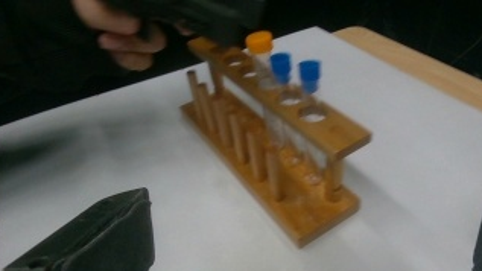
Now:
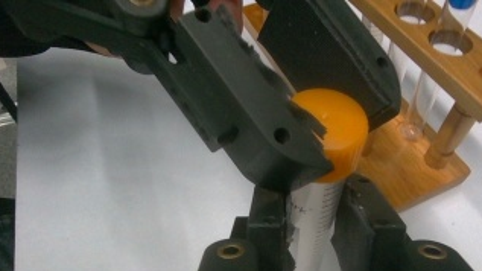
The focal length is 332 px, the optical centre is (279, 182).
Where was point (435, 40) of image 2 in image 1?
[305, 113]
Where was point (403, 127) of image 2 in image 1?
[307, 175]
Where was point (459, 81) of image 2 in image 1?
[317, 137]
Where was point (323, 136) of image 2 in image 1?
moved
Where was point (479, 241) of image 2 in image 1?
[375, 252]
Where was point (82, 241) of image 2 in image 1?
out of view
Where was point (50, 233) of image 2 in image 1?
out of view
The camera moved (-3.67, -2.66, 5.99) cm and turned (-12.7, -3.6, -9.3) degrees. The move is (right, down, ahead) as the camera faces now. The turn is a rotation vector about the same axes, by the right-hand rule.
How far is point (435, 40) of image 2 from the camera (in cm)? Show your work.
In image 1: (305, 113)
Lens distortion: small
With the camera's turn undone = (305, 113) rotated by (12.7, 3.6, 9.3) degrees = (347, 38)
Shift in x = 347 - 435 = -88 px
Pixels from centre = 347 - 279 = 68 px
Depth = (focal length * move right - pixels from centre * move ahead) / shift = (332 * (-3.67) - 68 * 5.99) / (-88) = (-1218.44 - 407.32) / (-88) = -1625.76 / (-88) = 18.5 cm
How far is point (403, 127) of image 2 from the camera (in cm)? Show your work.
In image 1: (307, 175)
Lens distortion: small
With the camera's turn undone = (307, 175) rotated by (12.7, 3.6, 9.3) degrees = (336, 106)
Shift in x = 336 - 403 = -67 px
Pixels from centre = 336 - 279 = 57 px
Depth = (focal length * move right - pixels from centre * move ahead) / shift = (332 * (-3.67) - 57 * 5.99) / (-67) = (-1218.44 - 341.43) / (-67) = -1559.87 / (-67) = 23.3 cm
